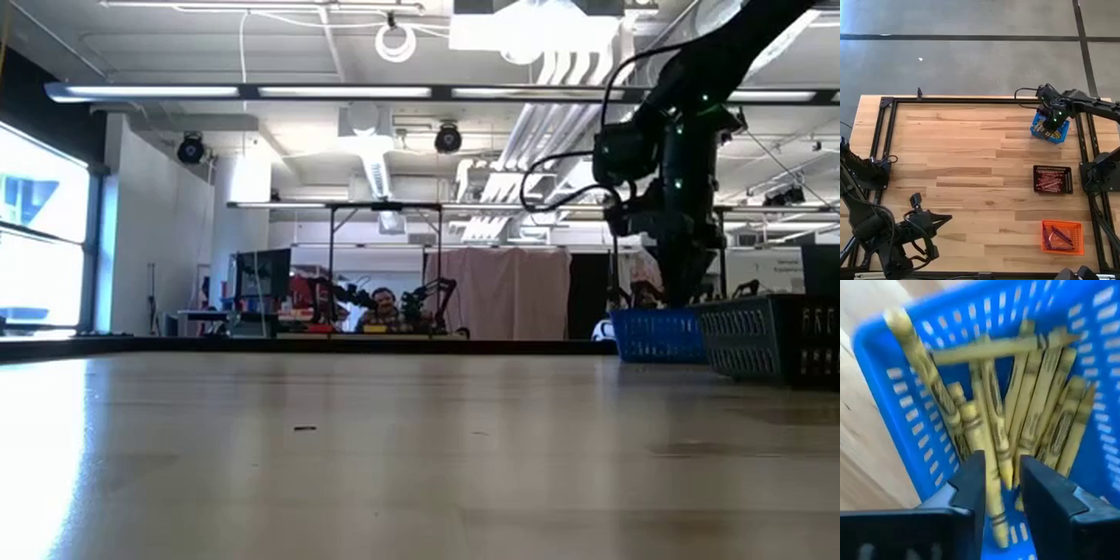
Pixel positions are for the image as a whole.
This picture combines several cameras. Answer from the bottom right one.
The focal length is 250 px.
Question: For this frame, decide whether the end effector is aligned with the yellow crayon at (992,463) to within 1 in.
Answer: yes

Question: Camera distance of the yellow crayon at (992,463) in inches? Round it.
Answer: 5 in

